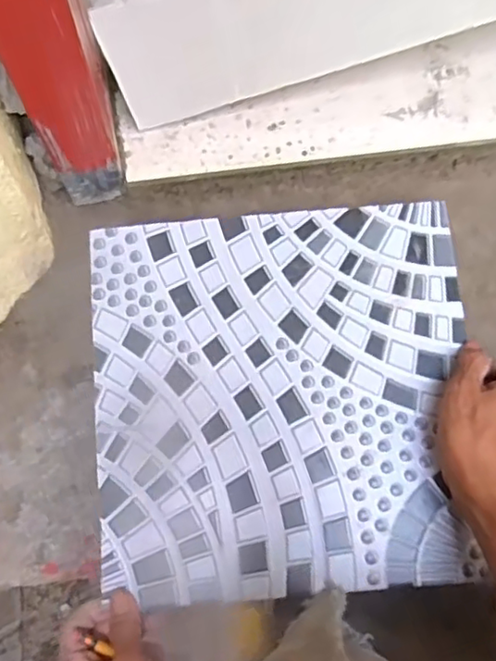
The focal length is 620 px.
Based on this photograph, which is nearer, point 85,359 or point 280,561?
point 280,561

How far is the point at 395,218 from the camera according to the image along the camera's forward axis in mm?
561

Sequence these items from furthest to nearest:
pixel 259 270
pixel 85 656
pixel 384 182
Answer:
pixel 384 182
pixel 259 270
pixel 85 656

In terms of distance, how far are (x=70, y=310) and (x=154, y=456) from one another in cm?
16.3

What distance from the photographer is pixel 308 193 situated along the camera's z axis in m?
0.591

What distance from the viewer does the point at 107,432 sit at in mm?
505

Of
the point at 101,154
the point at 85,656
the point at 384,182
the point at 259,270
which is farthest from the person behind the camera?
the point at 384,182

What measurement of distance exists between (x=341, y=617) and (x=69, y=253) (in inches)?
15.34

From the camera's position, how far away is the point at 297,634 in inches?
18.14

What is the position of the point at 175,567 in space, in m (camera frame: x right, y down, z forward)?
(-0.057, 0.186, 0.478)

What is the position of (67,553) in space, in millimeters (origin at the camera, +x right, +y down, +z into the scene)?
(-153, 189, 514)

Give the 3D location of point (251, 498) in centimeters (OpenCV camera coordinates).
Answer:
(0.3, 13.5, 49.4)

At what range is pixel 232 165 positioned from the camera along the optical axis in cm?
53.1

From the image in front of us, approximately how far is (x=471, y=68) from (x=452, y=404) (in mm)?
303

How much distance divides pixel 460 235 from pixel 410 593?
32.1 centimetres

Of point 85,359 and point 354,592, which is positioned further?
point 85,359

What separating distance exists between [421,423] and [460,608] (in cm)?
14.2

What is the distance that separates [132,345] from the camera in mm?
520

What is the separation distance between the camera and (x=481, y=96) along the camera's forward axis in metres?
0.557

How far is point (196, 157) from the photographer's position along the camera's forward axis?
528 millimetres

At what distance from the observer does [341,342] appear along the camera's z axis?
53.0 centimetres

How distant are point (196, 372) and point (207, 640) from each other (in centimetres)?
26.9

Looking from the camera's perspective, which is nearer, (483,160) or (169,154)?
(169,154)
